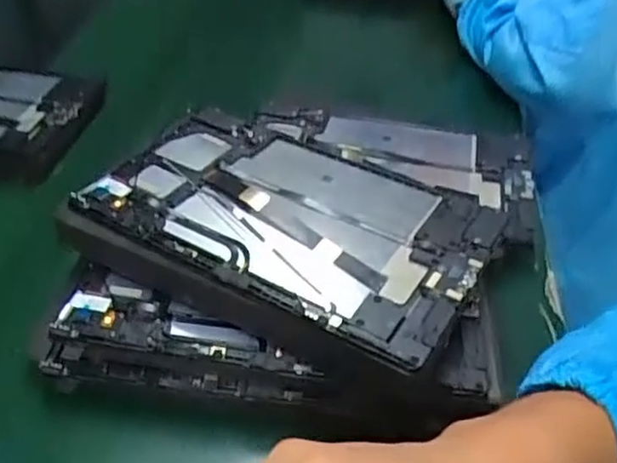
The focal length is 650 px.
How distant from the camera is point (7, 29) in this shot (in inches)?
60.50

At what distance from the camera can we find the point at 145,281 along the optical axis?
38.6 centimetres

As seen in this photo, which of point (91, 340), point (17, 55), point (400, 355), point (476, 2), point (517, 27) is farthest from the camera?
point (17, 55)

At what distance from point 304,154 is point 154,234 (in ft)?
0.434

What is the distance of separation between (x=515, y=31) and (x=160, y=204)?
42.0 centimetres

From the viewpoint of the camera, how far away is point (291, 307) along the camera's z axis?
1.147 ft

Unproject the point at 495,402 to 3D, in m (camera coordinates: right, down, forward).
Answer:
(0.098, 0.090, 0.346)

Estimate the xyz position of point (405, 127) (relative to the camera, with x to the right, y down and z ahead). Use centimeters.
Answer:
(8.6, -9.3, 58.7)

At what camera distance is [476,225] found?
40.6cm

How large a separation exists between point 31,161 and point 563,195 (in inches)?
25.01

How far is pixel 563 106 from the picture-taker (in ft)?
2.071

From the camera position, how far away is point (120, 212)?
401 mm

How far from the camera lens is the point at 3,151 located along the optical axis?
21.66 inches

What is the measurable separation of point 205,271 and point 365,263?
0.301 feet

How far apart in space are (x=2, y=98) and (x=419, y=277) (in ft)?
1.479

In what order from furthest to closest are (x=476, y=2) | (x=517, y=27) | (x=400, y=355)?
(x=476, y=2), (x=517, y=27), (x=400, y=355)

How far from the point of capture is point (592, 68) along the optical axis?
605 millimetres

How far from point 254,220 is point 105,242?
0.301 feet

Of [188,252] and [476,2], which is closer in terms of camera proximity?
[188,252]

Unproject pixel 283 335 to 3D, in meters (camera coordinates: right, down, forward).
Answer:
(-0.014, 0.057, 0.355)

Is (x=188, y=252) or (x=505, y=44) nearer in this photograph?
(x=188, y=252)

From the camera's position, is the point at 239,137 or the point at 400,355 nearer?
the point at 400,355

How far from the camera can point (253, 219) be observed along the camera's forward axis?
1.327ft
